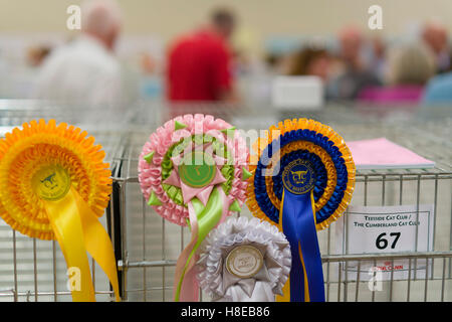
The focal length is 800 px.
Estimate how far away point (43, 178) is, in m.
1.116
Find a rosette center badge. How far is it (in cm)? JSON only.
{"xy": [298, 176], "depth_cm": 112.7}
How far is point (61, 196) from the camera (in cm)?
111.3
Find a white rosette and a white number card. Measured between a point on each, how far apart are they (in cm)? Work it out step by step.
White rosette: pixel (264, 266), depth ≈ 108.4 cm
White number card: pixel (386, 237), depth ≈ 119.0 cm
Offset across the image ≈ 18.8 cm
Depth offset = 119.0 - 108.4 = 10.6 cm
Distance = √(offset across the image² + depth offset²) = √(18.8² + 10.6²) = 21.6 cm
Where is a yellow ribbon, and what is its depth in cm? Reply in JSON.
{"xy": [81, 240], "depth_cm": 110.0}
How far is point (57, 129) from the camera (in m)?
1.099
